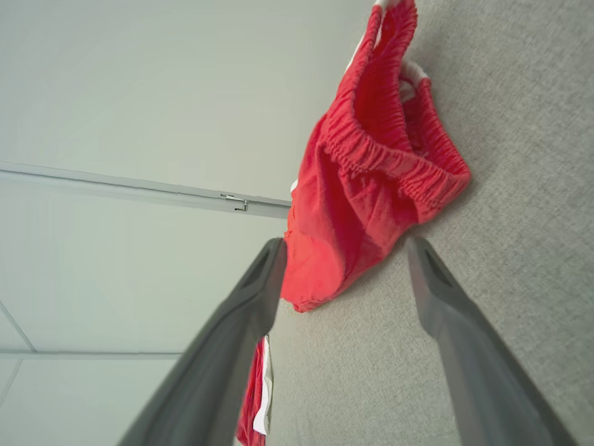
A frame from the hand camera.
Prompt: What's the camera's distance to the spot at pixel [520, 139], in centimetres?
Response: Approximately 10.4 centimetres.

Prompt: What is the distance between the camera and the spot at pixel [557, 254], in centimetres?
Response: Roughly 9.2 centimetres from the viewpoint.

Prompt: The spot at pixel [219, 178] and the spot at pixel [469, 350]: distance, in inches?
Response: Straight line: 32.2 inches.

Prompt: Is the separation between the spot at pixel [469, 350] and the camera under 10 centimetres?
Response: yes

